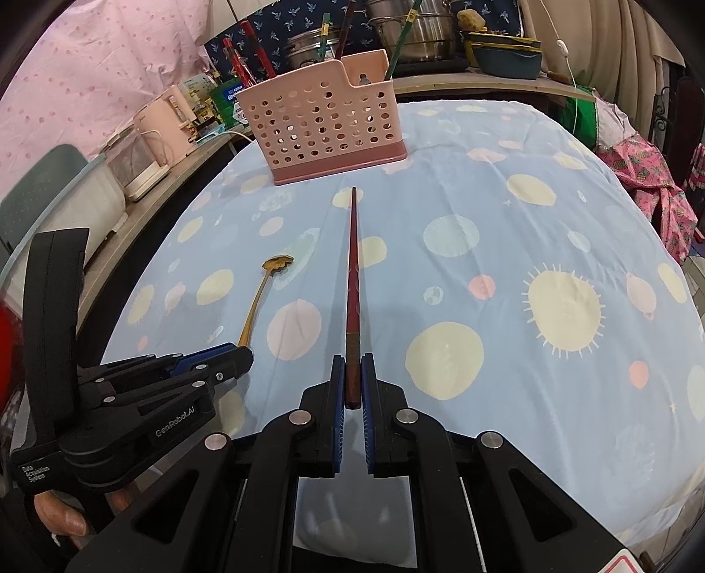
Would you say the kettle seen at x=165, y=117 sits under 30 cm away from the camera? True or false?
False.

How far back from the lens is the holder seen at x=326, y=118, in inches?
10.5 in, roughly.

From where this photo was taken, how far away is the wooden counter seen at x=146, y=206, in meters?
Roughly 0.437 m from the viewpoint.

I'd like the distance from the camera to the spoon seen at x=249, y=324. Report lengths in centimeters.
Around 20.6 cm.

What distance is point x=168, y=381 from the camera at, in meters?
Close to 0.108 m.

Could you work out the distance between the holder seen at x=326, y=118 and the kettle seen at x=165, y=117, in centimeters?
About 68.3 cm.

